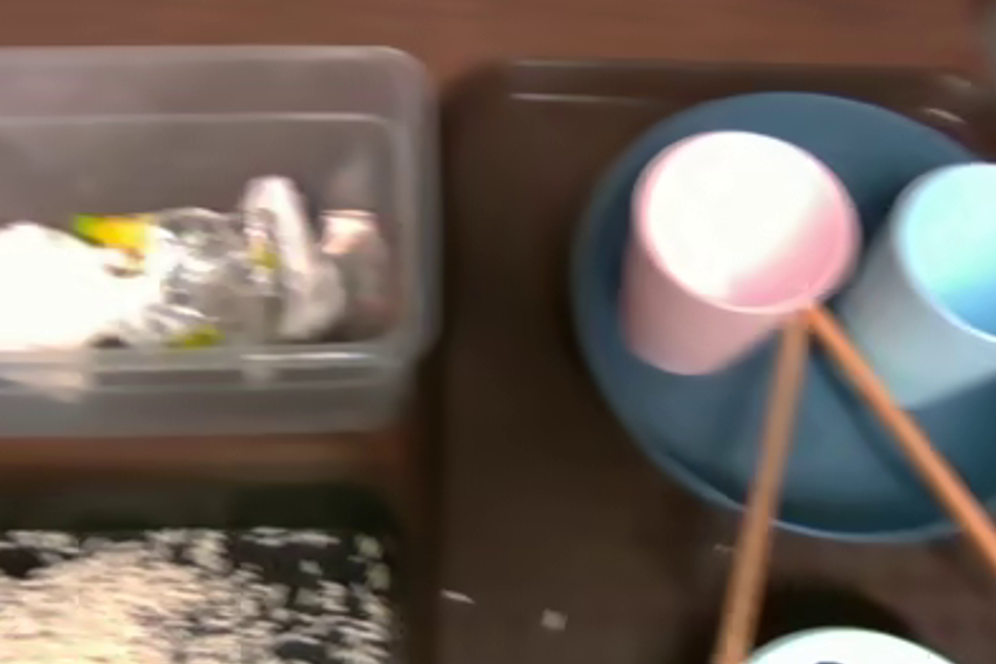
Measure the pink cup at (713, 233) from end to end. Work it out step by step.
Physical size ≈ 7.4 cm
Opposite edges: (659, 157), (776, 323)
Apparent size = √((776 − 659)² + (323 − 157)²) = 203 px
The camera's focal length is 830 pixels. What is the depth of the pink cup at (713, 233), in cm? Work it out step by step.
Depth = focal length × physical size ÷ apparent size = 830 × 7.4 ÷ 203 = 30.3 cm
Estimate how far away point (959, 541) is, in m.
0.34
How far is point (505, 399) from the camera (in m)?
0.37
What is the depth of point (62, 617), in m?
0.33
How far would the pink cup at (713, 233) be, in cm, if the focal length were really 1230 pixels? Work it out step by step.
Depth = focal length × physical size ÷ apparent size = 1230 × 7.4 ÷ 203 = 44.8 cm
